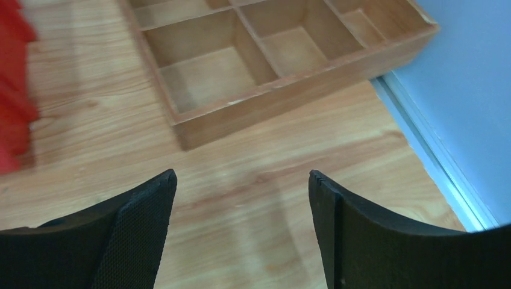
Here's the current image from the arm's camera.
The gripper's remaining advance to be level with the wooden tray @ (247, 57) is 5 in.
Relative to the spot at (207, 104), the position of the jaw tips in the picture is lower.
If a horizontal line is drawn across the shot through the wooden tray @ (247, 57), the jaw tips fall below it.
